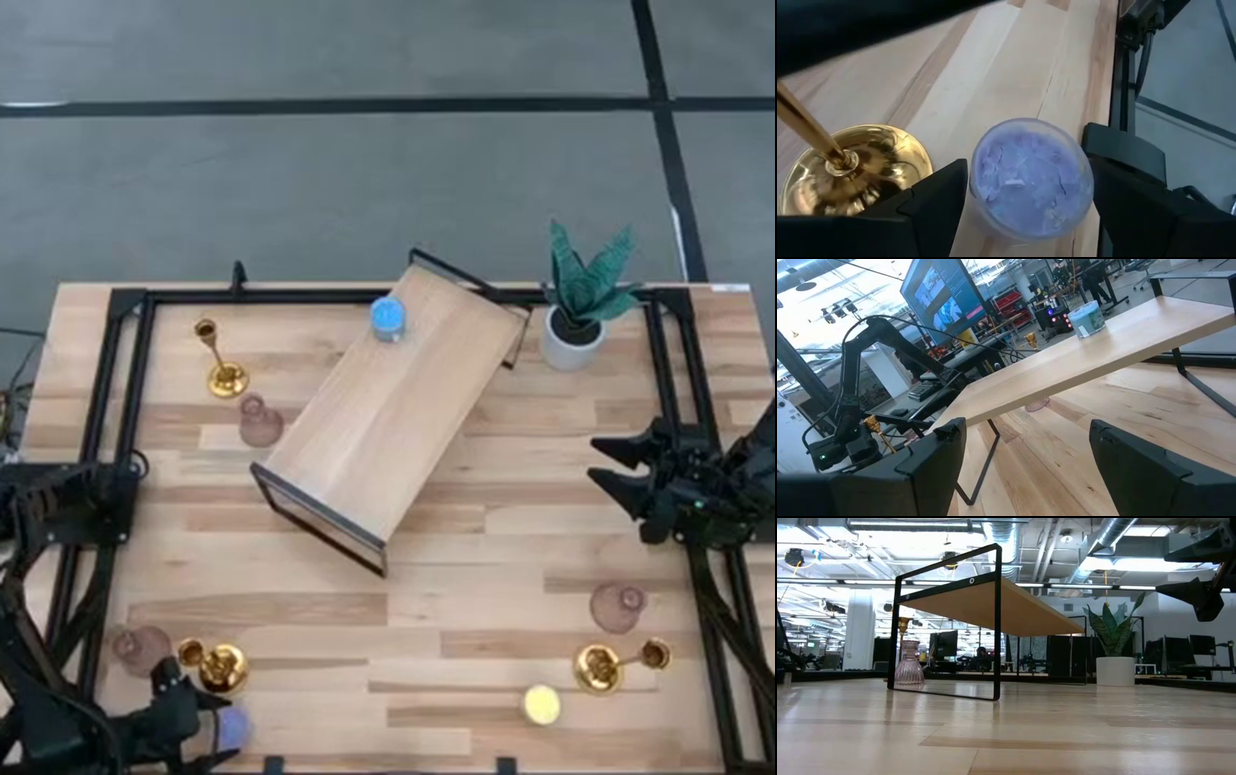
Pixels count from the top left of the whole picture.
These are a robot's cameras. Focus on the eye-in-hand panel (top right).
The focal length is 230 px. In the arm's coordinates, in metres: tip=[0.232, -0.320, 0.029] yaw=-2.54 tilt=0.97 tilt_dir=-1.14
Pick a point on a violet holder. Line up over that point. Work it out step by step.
Violet holder: pixel (1032, 177)
Spot straight below the gripper: (1029, 171)
Error right in the picture ~ -0.002 m
Error up in the picture ~ -0.008 m
Picture right, in the arm's axes = (cos(yaw), sin(yaw)) = (cos(-2.54), sin(-2.54)) = (-0.824, -0.566)
Picture up, in the arm's axes = (-sin(yaw), cos(yaw)) = (0.566, -0.824)
Move = error right * picture right + error up * picture up = -0.002 * (-0.824, -0.566) + (-0.008) * (0.566, -0.824) = (-0.003, 0.008) m
Target = tip + move = (0.232, -0.320) + (-0.003, 0.008) = (0.229, -0.312) m
Distance to move = sqrt((-0.003)**2 + 0.008**2) = 0.009 m
Lined up to begin with (within 0.02 m)? 0.009 < 0.02, so yes
